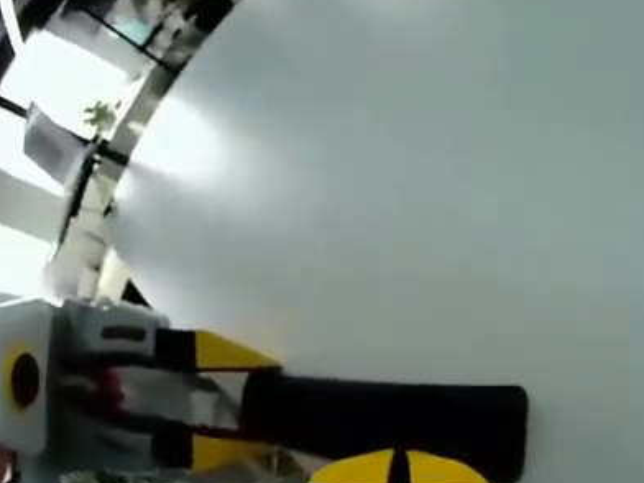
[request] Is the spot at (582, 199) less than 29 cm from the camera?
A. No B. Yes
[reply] B. Yes
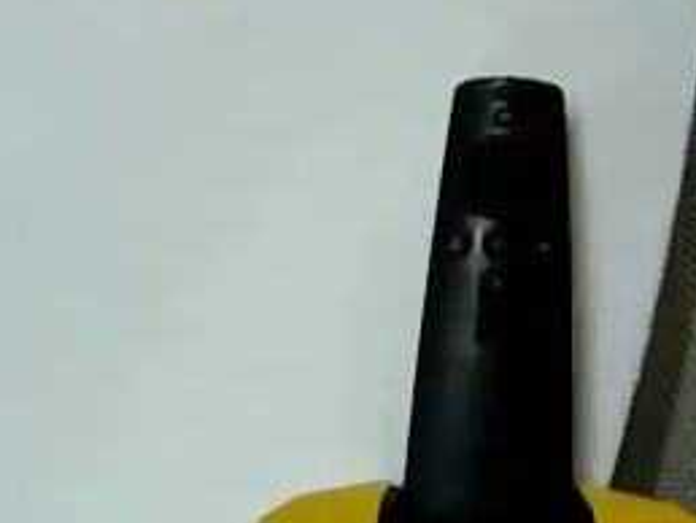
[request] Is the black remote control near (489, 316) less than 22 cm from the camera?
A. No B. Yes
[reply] B. Yes
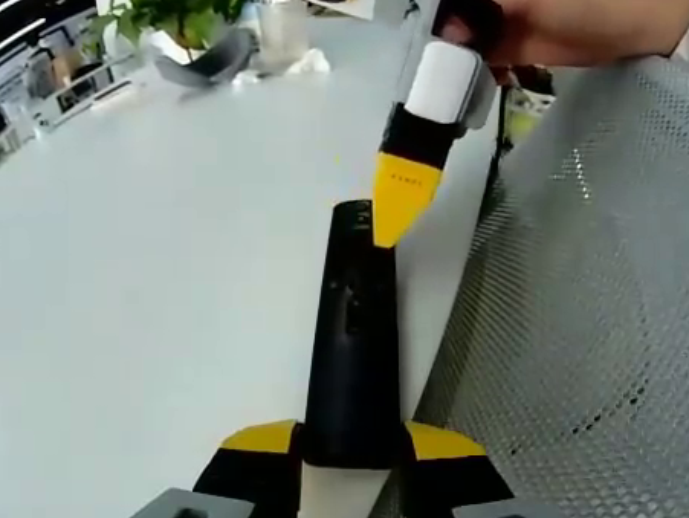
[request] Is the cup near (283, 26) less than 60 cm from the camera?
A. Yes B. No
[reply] A. Yes
